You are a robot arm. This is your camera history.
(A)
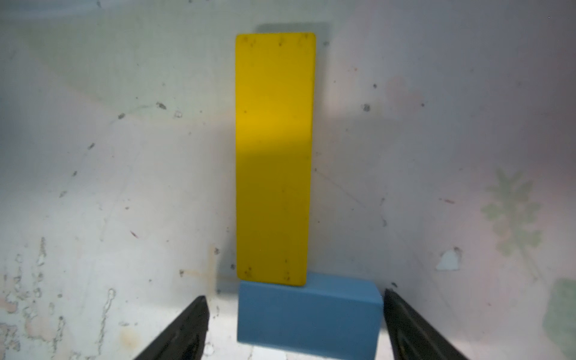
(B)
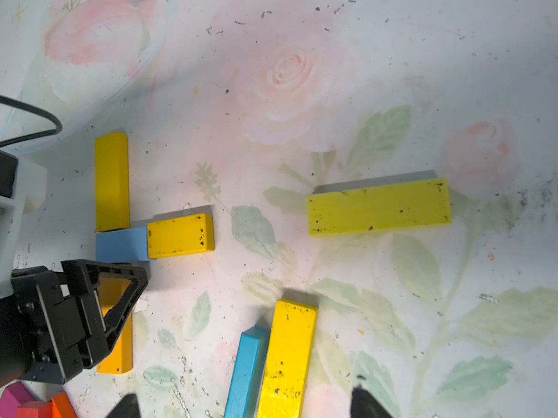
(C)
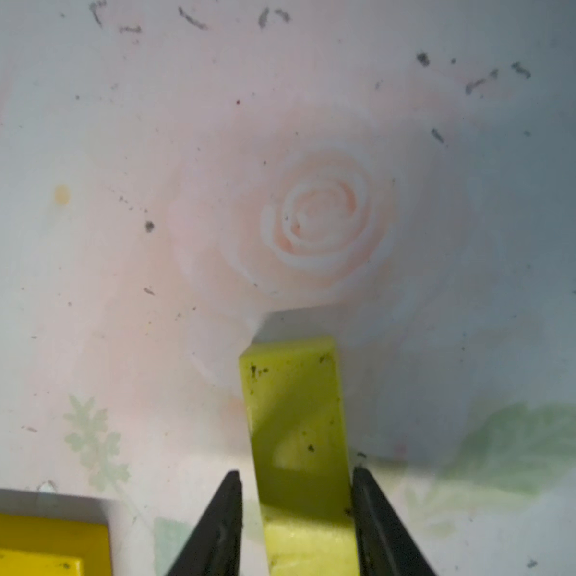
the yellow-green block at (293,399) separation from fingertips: 1.0 inches
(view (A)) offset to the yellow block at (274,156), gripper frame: Left: 0.2 inches, then up: 2.5 inches, then forward: 0.4 inches
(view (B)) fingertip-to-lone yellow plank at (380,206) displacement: Right: 3.8 inches, then up: 0.2 inches, then forward: 5.2 inches
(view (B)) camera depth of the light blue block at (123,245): 11.1 inches
